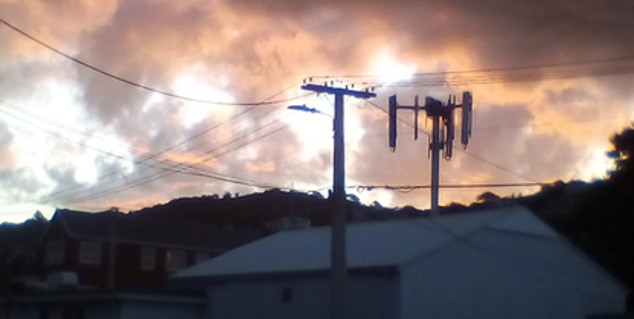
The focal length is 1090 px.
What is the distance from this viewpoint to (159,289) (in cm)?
4178

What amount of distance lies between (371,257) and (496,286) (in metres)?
4.49

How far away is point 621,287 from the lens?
42.0 meters

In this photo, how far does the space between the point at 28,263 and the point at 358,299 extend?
45970 mm

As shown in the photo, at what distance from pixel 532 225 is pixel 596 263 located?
3.63 metres

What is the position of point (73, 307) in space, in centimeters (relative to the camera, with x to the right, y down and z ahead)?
(-957, 582, 4291)

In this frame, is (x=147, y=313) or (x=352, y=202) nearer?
(x=147, y=313)

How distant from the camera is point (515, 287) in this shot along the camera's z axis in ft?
127

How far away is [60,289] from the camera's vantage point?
44462 mm

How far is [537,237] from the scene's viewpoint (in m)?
39.9

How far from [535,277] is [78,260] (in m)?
40.2

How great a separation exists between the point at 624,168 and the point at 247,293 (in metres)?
16.6

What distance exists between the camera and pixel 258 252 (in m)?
45.0

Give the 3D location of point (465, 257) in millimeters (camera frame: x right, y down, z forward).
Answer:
(5060, 3323, 37327)

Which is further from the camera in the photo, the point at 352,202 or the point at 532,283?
the point at 352,202

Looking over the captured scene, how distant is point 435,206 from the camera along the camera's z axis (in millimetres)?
43418

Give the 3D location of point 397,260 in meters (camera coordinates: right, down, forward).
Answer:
(2.59, 3.25, 35.41)

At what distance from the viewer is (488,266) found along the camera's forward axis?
37997 mm

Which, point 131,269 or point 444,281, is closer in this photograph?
point 444,281

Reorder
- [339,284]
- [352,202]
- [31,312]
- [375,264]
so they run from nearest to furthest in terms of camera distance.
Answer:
[339,284] < [375,264] < [31,312] < [352,202]

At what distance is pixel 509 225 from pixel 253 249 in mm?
11910

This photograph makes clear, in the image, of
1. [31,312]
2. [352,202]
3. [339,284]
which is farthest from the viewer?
[352,202]

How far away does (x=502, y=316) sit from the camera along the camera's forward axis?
37.9 meters
